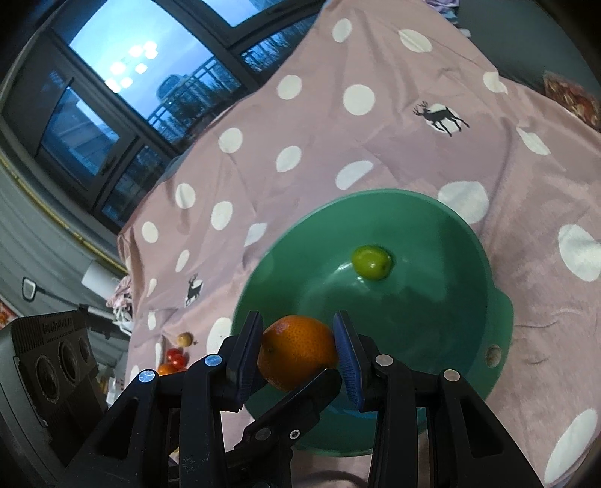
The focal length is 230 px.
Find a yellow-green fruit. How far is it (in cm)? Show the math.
Pixel: (372, 263)
Edge pixels: (372, 245), (372, 279)
Size in pixels = 279 - 245 = 34 px
Actual size ≈ 3.3 cm
Depth = focal length × actual size / size in pixels = 230 × 3.3 / 34 = 22.3 cm
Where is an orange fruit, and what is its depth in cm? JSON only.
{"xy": [297, 344], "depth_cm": 10.7}
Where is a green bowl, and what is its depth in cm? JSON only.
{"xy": [439, 314], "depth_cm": 16.4}
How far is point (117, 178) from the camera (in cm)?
97.0
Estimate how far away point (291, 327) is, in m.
0.113
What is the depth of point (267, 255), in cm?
22.9
